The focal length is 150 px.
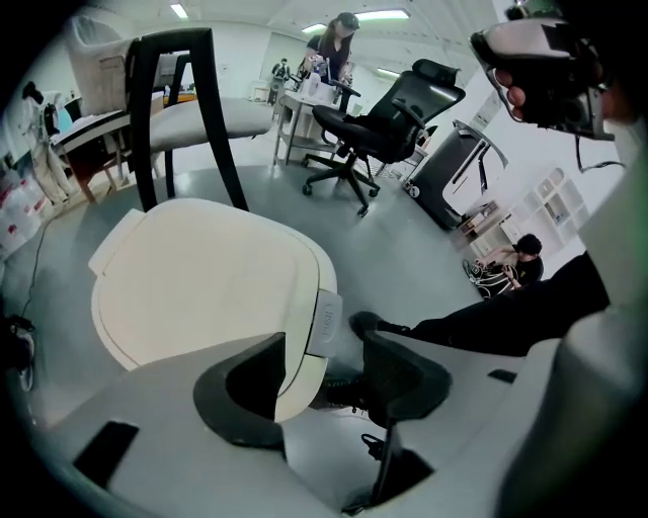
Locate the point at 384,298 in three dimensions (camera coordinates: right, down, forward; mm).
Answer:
(279, 189, 698)

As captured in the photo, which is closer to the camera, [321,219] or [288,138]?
[321,219]

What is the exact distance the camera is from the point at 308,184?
866mm

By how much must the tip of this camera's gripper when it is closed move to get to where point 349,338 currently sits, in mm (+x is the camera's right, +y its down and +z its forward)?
(83, 250, 437)

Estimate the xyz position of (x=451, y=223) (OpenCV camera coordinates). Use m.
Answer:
(1.378, -0.405, 1.392)

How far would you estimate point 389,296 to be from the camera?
714 millimetres

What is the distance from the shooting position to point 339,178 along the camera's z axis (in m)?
1.177

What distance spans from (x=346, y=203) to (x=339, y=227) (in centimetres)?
26.2

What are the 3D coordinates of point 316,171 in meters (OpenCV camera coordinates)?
(-0.076, -0.701, 1.115)

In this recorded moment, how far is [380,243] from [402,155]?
55.1cm

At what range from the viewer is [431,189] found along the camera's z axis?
141.8cm

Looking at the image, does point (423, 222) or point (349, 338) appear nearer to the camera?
point (349, 338)

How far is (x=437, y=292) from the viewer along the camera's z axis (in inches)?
34.25

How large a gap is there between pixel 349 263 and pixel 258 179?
75.0 centimetres

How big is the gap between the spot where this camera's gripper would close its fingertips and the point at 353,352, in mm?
519

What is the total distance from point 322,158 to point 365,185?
443 mm

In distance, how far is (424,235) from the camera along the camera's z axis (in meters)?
1.210

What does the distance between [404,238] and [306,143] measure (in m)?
1.093

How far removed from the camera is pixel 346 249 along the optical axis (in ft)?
2.548

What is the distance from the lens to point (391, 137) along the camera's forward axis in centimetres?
64.5

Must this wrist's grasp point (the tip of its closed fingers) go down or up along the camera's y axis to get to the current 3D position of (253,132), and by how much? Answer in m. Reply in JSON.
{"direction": "up", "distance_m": 0.354}

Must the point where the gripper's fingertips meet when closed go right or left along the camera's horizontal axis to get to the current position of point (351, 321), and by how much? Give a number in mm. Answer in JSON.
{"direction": "right", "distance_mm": 96}

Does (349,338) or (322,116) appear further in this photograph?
(322,116)

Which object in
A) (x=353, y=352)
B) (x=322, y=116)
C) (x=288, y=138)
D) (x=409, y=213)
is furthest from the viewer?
(x=409, y=213)

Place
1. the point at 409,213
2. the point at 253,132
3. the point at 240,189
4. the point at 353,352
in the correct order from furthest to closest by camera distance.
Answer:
the point at 409,213
the point at 353,352
the point at 240,189
the point at 253,132

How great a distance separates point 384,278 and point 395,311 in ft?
0.568

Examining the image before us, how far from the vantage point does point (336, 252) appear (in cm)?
74.3
